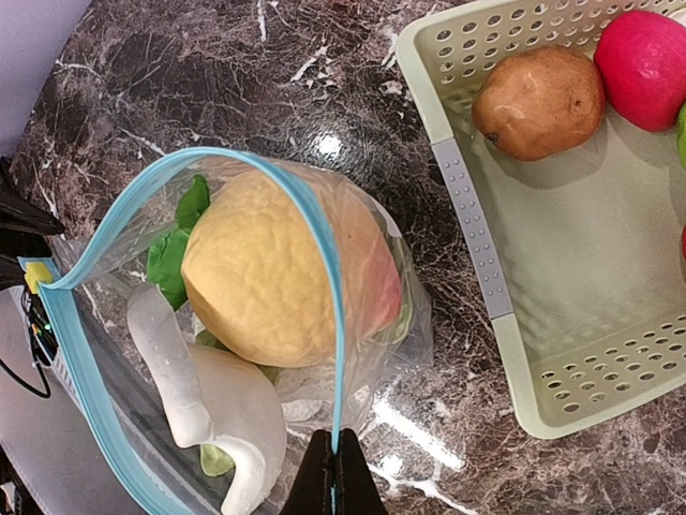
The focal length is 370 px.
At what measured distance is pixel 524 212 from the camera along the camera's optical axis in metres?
0.210

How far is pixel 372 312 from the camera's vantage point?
0.120 metres

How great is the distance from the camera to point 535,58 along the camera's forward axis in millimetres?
159

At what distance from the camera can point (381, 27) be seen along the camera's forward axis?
0.241m

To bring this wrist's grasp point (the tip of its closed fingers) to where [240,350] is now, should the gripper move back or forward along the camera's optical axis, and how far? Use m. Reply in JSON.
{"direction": "forward", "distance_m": 0.022}

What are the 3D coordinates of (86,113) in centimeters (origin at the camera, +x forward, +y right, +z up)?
(34.6, -29.3, 17.2)

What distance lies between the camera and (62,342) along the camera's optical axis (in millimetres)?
111

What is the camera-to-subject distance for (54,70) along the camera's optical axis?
38.4 cm

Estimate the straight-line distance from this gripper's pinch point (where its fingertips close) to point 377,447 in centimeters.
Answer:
17.4

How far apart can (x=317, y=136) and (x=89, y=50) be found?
0.371 meters

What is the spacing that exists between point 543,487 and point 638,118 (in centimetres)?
25.7

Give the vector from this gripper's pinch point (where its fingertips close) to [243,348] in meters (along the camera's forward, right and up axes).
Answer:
(0.020, -0.029, 0.023)

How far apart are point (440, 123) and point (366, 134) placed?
0.102 metres

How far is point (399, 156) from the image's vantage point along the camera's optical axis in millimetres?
239

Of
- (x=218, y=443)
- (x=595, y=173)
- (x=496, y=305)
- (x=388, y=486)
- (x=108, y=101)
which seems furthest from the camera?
(x=108, y=101)

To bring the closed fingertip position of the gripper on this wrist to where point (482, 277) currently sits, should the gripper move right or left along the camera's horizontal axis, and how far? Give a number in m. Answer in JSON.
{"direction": "right", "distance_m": 0.062}

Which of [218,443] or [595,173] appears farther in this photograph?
[595,173]

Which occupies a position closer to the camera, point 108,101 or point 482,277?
point 482,277

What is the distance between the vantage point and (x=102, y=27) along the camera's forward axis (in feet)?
1.146

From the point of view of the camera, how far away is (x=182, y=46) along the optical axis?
0.300 metres

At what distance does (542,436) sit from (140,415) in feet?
1.135

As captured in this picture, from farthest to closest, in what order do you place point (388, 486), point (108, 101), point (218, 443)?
point (108, 101) > point (388, 486) > point (218, 443)

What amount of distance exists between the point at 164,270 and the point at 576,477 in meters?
0.295

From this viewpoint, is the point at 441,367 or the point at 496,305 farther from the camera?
the point at 441,367

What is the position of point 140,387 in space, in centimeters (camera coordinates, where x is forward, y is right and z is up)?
(31.0, -18.7, -12.6)

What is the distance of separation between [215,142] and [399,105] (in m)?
0.150

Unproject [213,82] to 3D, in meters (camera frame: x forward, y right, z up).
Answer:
(0.286, -0.104, 0.154)
